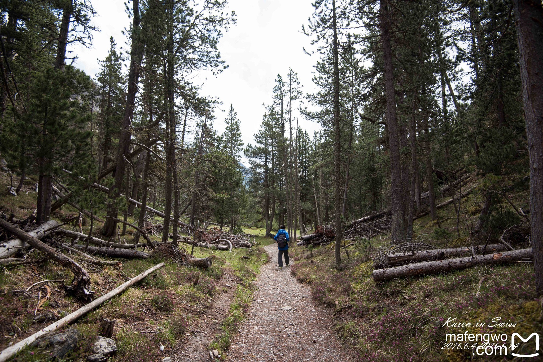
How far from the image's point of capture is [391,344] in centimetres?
445

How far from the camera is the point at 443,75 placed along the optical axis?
1071 cm

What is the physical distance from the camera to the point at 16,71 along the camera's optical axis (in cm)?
1216

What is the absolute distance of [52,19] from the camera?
1024cm

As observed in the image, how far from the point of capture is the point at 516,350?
2.96 m

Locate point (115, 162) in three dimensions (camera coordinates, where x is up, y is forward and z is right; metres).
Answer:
(0.93, 11.81, -7.81)

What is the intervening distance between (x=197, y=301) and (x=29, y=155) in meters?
5.84

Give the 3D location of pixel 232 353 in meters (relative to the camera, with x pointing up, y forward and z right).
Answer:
(-3.80, 5.18, -0.86)

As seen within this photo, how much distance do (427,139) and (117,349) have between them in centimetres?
1250

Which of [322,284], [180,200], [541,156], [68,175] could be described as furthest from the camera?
[180,200]

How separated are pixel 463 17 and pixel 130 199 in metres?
15.9

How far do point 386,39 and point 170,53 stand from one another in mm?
8844

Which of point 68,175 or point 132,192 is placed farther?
point 132,192

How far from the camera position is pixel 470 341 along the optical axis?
11.5ft

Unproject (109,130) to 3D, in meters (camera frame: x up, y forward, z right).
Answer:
(2.54, 11.80, -8.08)

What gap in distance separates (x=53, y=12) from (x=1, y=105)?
8.62 metres

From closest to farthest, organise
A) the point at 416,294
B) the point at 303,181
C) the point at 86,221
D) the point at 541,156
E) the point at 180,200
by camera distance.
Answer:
the point at 541,156 < the point at 416,294 < the point at 86,221 < the point at 180,200 < the point at 303,181

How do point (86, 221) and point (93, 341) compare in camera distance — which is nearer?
point (93, 341)

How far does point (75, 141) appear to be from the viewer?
641cm

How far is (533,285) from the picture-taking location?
3783mm

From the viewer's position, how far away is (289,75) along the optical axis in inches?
1072

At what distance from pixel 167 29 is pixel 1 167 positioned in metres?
13.7

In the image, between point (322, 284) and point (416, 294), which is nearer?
point (416, 294)
